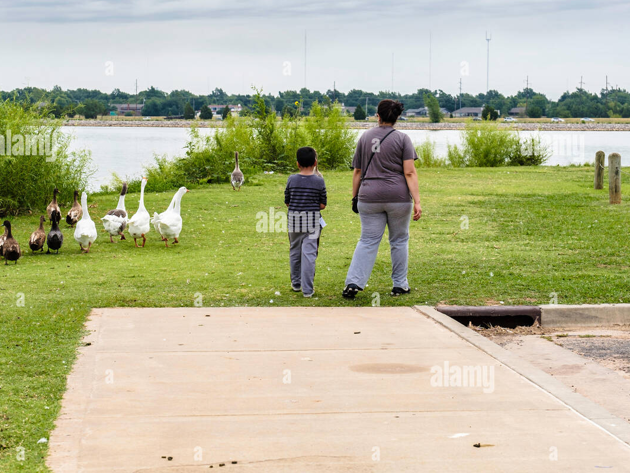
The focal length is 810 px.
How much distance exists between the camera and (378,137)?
914cm

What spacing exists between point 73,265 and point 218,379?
6.47 metres

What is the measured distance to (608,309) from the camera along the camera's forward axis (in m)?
8.64

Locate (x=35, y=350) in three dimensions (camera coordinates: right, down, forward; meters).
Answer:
(-2.40, 0.98, 6.84)

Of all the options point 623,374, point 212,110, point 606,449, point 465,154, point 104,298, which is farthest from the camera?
point 212,110

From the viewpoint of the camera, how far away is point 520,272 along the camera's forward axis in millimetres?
10928

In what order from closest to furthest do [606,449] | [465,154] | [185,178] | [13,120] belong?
1. [606,449]
2. [13,120]
3. [185,178]
4. [465,154]

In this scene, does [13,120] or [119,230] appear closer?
[119,230]

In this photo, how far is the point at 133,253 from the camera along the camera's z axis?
43.3ft

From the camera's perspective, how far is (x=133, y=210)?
62.5ft

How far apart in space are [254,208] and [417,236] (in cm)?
597

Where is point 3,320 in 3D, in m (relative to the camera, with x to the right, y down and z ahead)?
(-3.13, 0.84, 7.99)

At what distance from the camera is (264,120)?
33820 mm

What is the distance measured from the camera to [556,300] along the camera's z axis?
30.0 feet

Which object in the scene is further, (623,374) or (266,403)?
(623,374)

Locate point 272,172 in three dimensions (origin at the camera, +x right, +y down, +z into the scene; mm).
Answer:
(-1652, -2481, 31464)

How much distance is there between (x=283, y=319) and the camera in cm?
825

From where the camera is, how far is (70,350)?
22.6ft

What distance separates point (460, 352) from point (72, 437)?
349 cm

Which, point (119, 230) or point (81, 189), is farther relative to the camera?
point (81, 189)

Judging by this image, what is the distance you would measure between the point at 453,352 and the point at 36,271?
6836 millimetres

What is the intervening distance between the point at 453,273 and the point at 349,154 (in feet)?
83.0

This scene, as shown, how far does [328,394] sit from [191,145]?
2517cm
